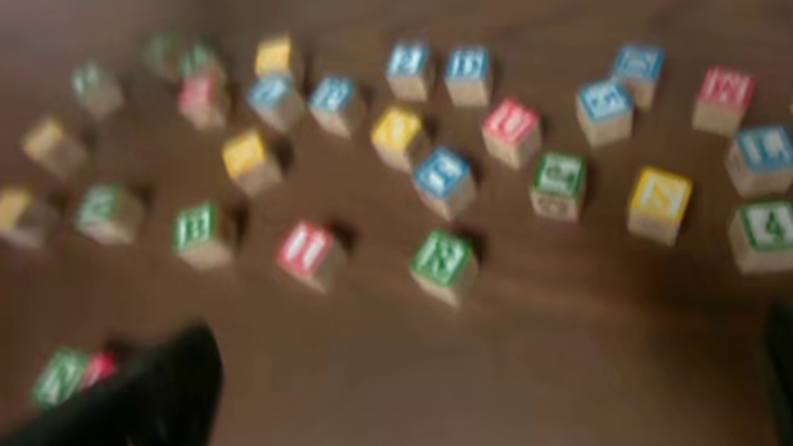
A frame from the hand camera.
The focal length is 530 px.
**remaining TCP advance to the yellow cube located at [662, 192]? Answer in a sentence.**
Along the tool axis, the yellow cube located at [662, 192] sits beyond the tool tip by 8.5 in.

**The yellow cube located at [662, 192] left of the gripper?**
no

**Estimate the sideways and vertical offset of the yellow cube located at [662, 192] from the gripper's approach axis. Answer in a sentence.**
The in-plane displacement from the gripper axis to the yellow cube located at [662, 192] amounts to 4.4 in to the right and 3.2 in down.

